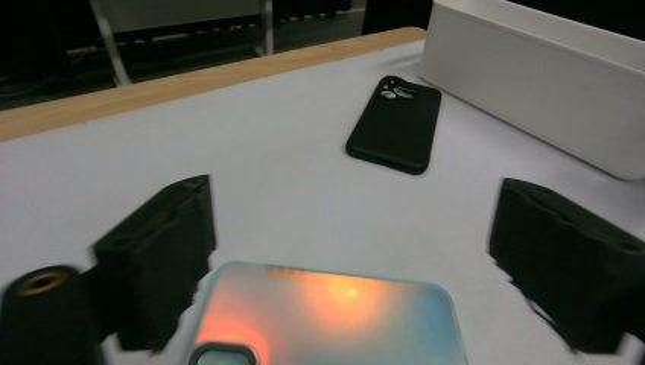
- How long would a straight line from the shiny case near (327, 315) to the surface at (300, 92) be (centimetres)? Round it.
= 27
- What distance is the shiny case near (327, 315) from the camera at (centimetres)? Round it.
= 19
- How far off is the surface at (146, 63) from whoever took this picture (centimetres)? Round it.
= 168
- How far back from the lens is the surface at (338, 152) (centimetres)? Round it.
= 31
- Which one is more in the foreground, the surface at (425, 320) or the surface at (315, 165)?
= surface at (425, 320)
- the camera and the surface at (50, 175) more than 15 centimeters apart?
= yes
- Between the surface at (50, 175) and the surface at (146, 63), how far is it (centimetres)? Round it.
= 170
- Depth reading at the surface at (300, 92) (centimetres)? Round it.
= 38
